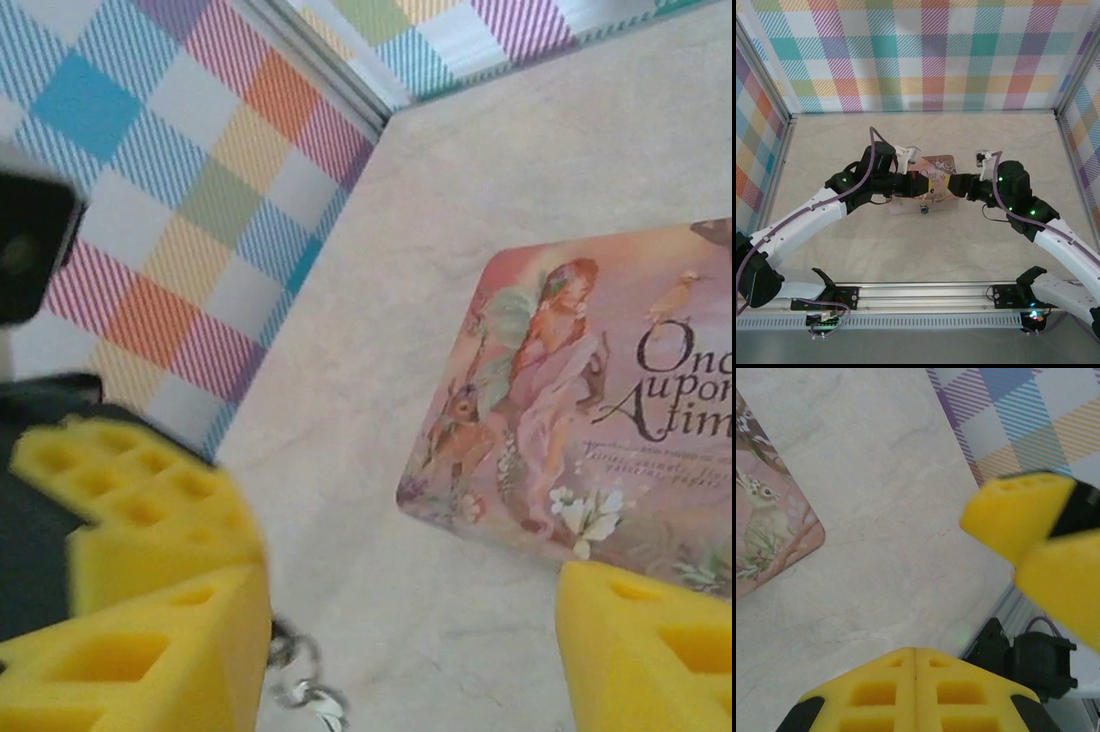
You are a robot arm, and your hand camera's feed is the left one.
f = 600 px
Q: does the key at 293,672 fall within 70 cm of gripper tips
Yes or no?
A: Yes
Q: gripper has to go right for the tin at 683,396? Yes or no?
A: Yes
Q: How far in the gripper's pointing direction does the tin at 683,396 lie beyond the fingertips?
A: 6.3 in in the pointing direction.
